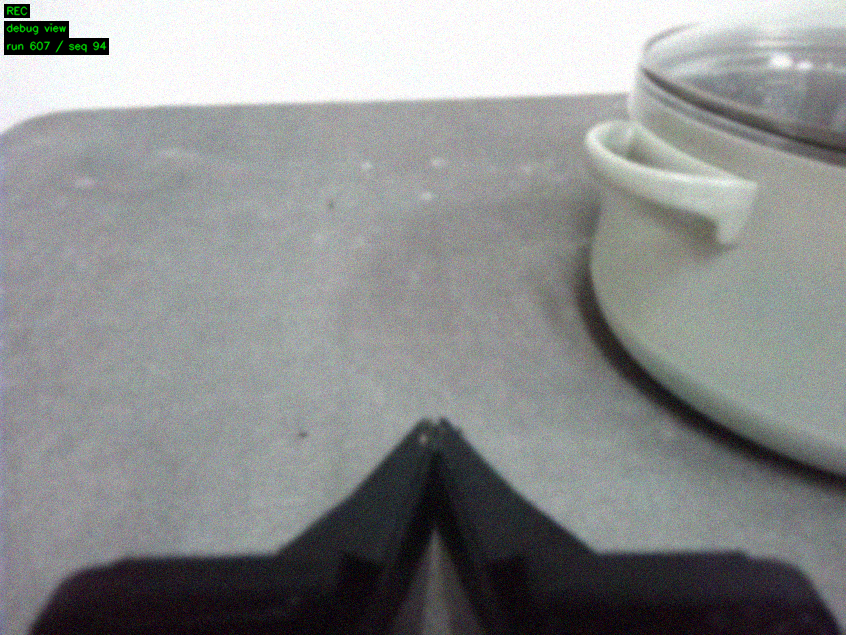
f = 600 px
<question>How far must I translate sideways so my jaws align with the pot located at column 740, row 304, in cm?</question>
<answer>11.4 centimetres to the right, more or less.</answer>
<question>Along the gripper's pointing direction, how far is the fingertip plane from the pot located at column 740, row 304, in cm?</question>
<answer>10.8 centimetres.</answer>
